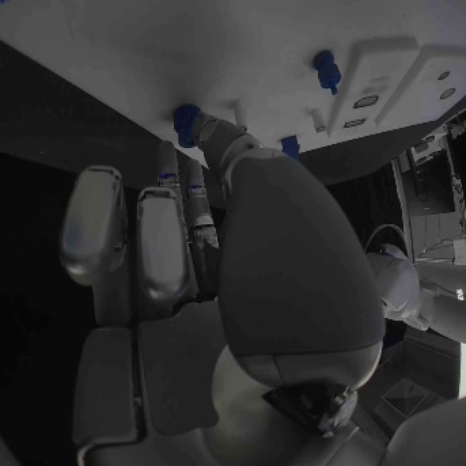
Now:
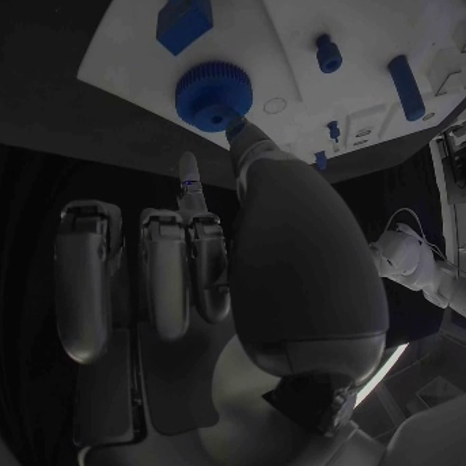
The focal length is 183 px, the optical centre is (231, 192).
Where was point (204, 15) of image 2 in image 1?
moved
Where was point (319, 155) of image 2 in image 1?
[287, 142]
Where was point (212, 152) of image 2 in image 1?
[88, 115]
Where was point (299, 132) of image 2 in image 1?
[255, 69]
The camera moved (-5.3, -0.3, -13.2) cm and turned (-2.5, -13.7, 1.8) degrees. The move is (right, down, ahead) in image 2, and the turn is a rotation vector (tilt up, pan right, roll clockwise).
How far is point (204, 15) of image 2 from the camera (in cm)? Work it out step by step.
In image 1: it moved, so can't triangulate
Depth by eye ≈ 5.6 cm
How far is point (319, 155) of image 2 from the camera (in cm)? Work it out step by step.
In image 1: (287, 142)
Lens distortion: too large to triangulate
Depth by eye ≈ 30.3 cm
